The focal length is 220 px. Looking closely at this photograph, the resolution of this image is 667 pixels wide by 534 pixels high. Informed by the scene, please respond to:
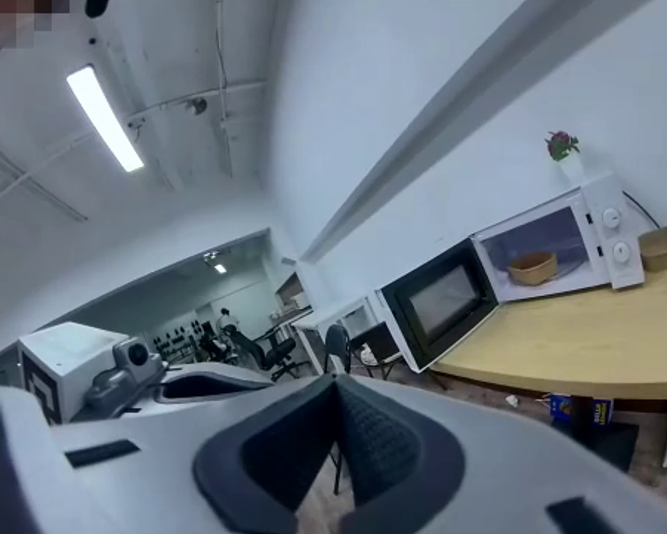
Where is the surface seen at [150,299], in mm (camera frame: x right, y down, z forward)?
(-3489, 615, 3525)

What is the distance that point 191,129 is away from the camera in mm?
1995

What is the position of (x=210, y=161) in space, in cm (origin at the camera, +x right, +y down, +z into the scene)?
(-169.1, -145.2, 269.1)

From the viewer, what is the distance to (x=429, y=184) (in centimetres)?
104.1

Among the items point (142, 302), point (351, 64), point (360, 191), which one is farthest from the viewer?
point (142, 302)

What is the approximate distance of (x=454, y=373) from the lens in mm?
487

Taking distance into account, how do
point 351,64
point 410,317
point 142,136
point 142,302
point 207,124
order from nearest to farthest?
point 410,317 → point 351,64 → point 142,136 → point 207,124 → point 142,302

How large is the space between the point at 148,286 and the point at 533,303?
510.5 cm

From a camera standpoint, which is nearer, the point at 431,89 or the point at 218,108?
the point at 431,89

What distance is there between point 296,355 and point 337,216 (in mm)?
2158

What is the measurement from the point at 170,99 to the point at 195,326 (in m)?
3.692

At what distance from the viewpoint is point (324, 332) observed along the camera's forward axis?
1.905 metres

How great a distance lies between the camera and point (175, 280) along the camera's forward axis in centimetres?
376.7

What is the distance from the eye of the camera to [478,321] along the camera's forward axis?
58.0 centimetres

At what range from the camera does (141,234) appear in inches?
99.06

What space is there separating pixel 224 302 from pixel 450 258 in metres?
4.300

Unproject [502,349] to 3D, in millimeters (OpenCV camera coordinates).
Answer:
(393, 193, 430)

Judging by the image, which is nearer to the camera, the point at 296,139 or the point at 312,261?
the point at 296,139

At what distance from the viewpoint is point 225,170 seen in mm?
3025

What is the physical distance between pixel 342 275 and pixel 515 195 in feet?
6.014

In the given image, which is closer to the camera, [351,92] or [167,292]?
[351,92]

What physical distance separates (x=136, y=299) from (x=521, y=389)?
5.160 meters

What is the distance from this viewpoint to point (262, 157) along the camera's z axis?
279.2cm
